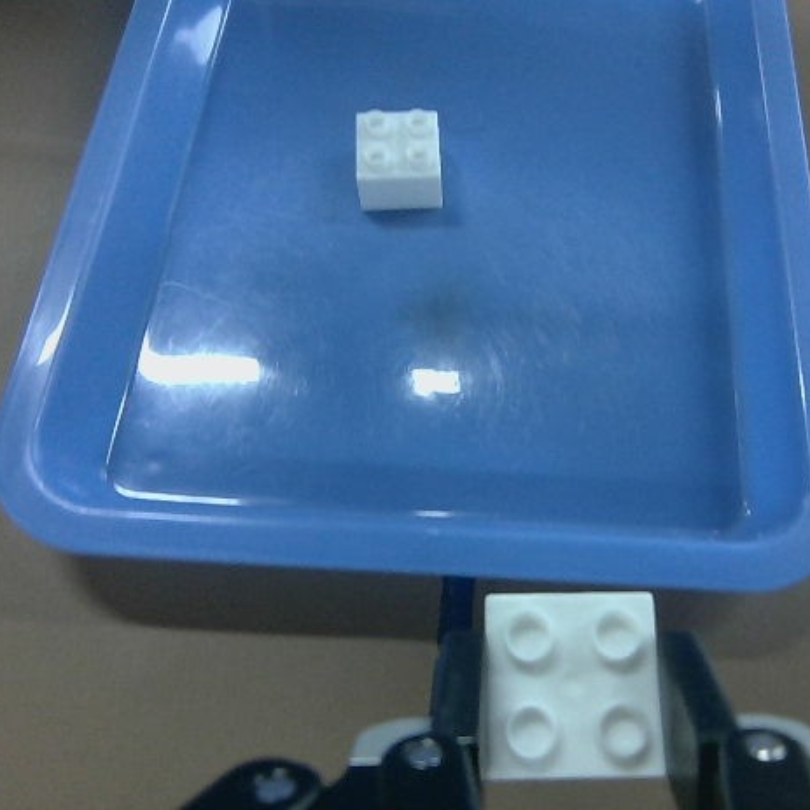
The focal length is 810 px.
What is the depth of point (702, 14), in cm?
37.6
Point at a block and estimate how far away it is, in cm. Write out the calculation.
Position in the image: (571, 662)
Edges: (572, 593), (572, 777)
Size in pixels = 777 - 593 = 184 px
True size ≈ 3.1 cm
Depth = focal length * true size / size in pixels = 810 * 3.1 / 184 = 13.6 cm
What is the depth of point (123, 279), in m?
0.29
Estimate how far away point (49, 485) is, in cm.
23.9
